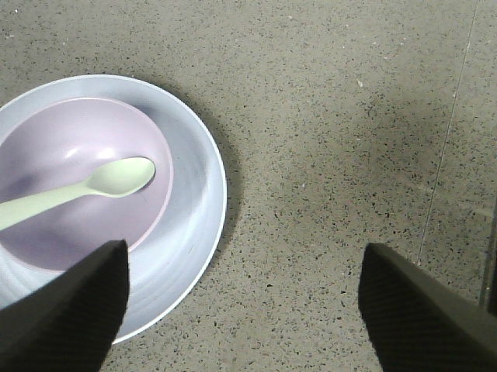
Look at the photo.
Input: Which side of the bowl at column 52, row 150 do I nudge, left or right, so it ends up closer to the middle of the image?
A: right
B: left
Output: B
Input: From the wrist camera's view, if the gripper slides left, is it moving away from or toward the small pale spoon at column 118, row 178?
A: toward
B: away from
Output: A
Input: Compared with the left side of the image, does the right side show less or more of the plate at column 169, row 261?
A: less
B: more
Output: A
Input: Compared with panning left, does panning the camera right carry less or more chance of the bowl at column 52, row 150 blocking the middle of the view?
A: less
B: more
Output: A
